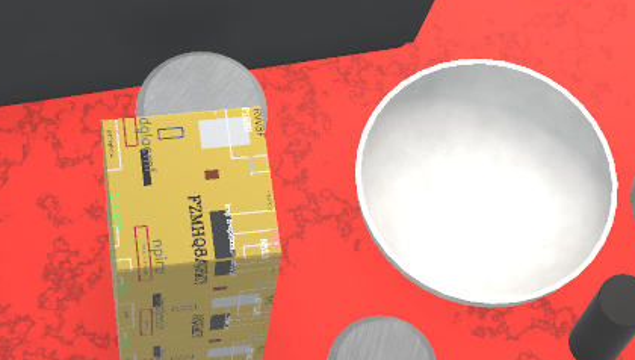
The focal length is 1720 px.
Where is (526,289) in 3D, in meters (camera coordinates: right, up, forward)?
(0.117, -0.061, 0.957)

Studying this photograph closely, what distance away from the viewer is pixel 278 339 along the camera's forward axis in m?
0.96

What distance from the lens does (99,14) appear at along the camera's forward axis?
881 mm

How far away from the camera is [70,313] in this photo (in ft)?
3.13

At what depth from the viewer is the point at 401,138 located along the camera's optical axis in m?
0.99

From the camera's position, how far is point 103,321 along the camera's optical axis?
3.132 ft

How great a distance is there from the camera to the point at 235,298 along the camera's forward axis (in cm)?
82.2

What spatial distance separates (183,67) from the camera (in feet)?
2.90

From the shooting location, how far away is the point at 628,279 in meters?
0.91
